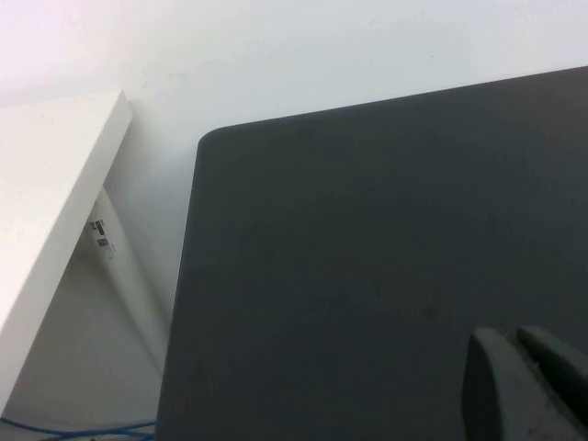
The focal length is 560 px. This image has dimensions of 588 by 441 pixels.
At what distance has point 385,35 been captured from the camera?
0.601 metres

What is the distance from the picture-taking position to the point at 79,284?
0.755m

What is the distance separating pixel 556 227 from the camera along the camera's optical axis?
0.445m

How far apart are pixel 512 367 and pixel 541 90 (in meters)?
0.588

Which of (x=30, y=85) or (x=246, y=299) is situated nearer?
(x=246, y=299)

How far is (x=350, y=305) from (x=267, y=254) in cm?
9.2

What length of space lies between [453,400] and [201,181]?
33.3 centimetres

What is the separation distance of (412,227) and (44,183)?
33.3 cm

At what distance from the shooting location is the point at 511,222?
1.500 ft

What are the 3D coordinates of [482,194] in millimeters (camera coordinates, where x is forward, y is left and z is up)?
(490, -163, 28)

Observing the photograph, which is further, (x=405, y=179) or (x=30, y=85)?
(x=30, y=85)

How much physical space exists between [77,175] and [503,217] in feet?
1.231

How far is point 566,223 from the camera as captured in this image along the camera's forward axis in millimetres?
448

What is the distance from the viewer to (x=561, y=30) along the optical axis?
1.994ft

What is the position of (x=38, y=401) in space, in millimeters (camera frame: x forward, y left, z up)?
(889, 407, -277)

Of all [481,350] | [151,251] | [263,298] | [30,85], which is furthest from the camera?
[151,251]

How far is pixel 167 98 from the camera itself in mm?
633

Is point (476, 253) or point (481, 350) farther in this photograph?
point (476, 253)

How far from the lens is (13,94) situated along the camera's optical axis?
2.063 ft

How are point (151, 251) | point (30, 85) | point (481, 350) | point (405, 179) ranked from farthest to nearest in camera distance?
1. point (151, 251)
2. point (30, 85)
3. point (405, 179)
4. point (481, 350)

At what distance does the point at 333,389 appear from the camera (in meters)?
0.365

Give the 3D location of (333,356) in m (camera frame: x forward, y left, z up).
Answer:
(0.383, -0.025, -0.090)

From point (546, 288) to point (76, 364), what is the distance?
693 mm
